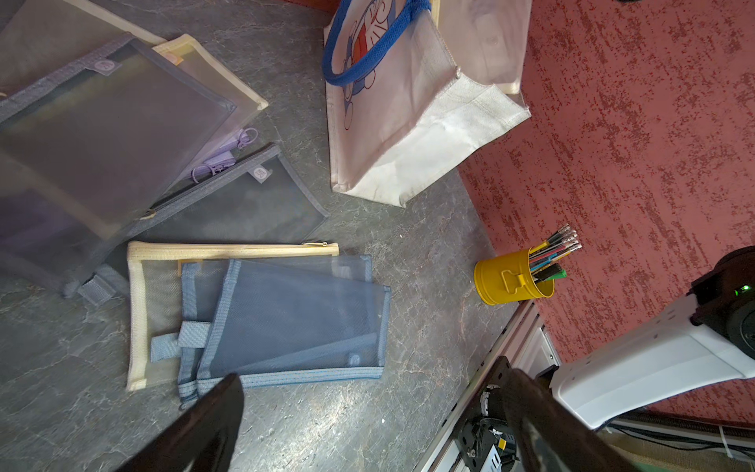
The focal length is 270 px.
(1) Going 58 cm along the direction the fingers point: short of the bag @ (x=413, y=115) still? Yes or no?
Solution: No
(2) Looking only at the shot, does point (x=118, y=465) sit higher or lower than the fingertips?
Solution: Lower
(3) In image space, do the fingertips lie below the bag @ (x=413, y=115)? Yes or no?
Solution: Yes
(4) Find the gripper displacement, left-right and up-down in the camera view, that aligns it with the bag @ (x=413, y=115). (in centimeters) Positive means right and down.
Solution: [4.2, -6.5]
